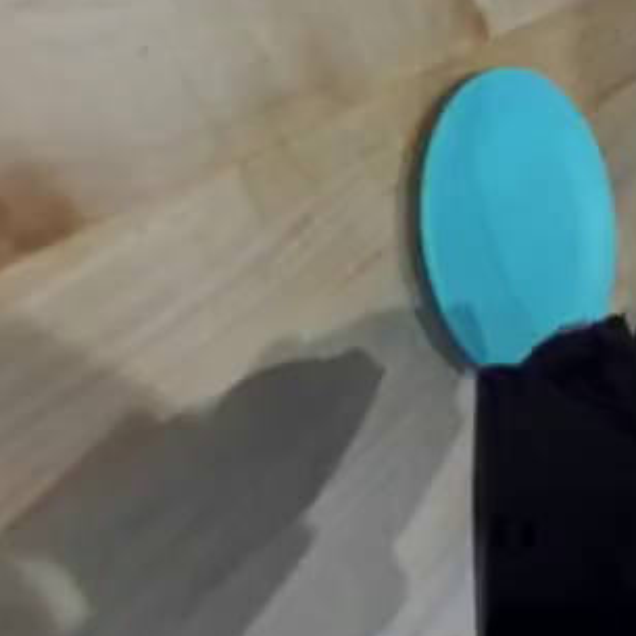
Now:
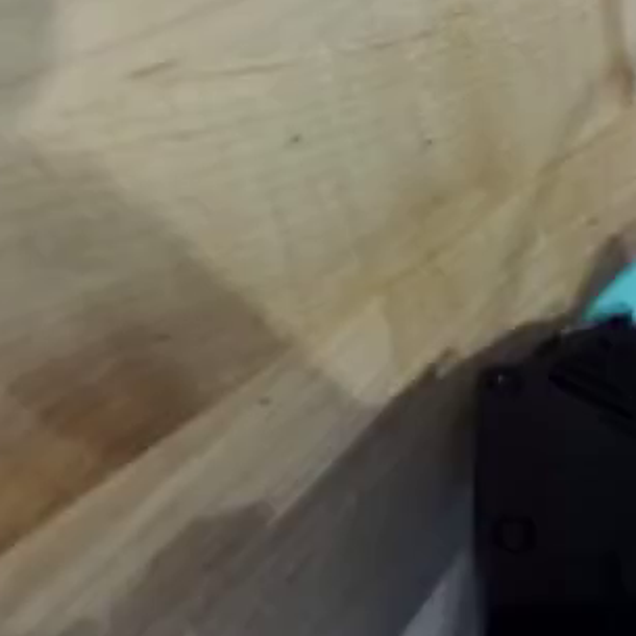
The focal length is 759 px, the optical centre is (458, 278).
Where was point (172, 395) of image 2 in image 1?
[61, 213]
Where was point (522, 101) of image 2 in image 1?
[359, 32]
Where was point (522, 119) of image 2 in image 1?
[361, 46]
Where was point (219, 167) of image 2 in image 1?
[81, 66]
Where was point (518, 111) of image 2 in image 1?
[355, 40]
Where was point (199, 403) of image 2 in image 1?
[83, 221]
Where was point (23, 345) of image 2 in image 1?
out of view
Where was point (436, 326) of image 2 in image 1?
[295, 197]
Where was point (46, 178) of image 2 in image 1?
out of view
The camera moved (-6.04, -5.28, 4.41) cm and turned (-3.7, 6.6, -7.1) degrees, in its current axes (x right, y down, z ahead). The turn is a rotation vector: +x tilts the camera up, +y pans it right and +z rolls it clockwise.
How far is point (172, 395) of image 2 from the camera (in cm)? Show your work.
In image 1: (61, 213)
Lens distortion: small
Without the rotation = (61, 213) rotated by (3.7, -6.6, 7.1) degrees = (-47, 98)
Shift in y = 98 - 395 = -297 px
Pixels from centre = 98 - 278 = -180 px
Depth = (focal length * move down - pixels from centre * move ahead) / shift = (759 * (-5.28) - (-180) * 4.41) / (-297) = (-4007.52 - (-793.8)) / (-297) = -3213.72 / (-297) = 10.8 cm
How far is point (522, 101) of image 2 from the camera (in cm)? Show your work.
In image 1: (359, 32)
Lens distortion: small
Without the rotation = (359, 32) rotated by (3.7, -6.6, 7.1) degrees = (301, -45)
Shift in x = 301 - 522 = -221 px
Pixels from centre = 301 - 458 = -157 px
Depth = (focal length * move right - pixels from centre * move ahead) / shift = (759 * (-6.04) - (-157) * 4.41) / (-221) = (-4584.36 - (-692.37)) / (-221) = -3891.99 / (-221) = 17.6 cm
